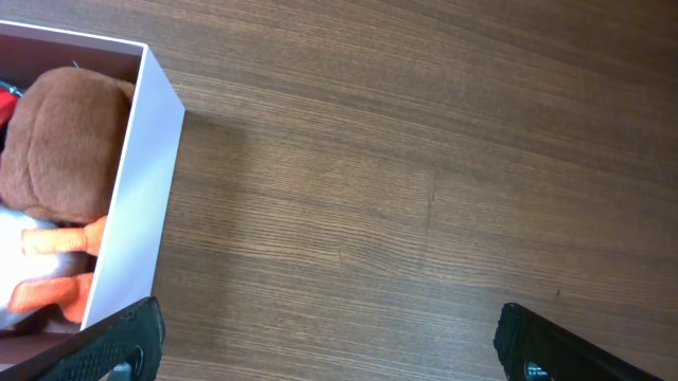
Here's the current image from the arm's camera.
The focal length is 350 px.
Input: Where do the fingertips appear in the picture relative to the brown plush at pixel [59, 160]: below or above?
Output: below
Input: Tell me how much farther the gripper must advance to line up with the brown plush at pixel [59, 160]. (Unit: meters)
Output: 0.115
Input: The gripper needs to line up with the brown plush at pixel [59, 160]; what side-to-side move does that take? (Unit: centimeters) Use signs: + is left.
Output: 16.2
